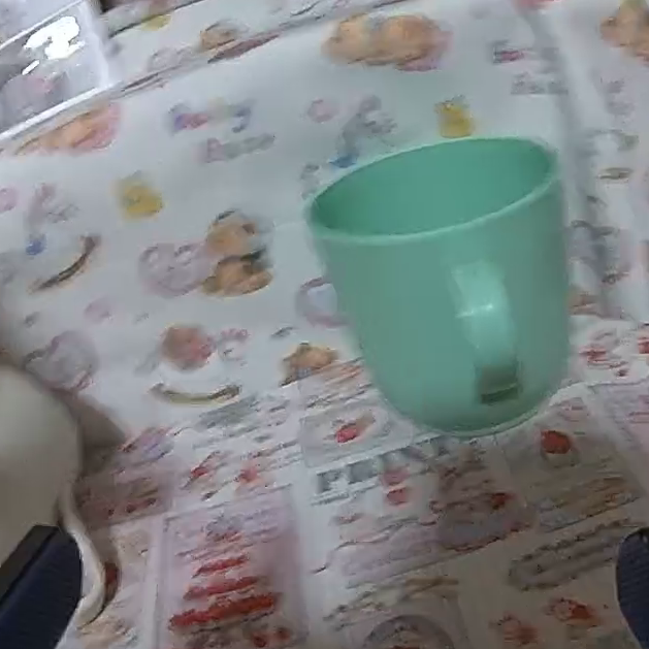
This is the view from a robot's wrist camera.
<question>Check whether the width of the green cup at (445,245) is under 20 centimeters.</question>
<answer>yes</answer>
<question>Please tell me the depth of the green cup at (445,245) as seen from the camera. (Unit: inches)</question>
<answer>Roughly 6.9 inches.</answer>
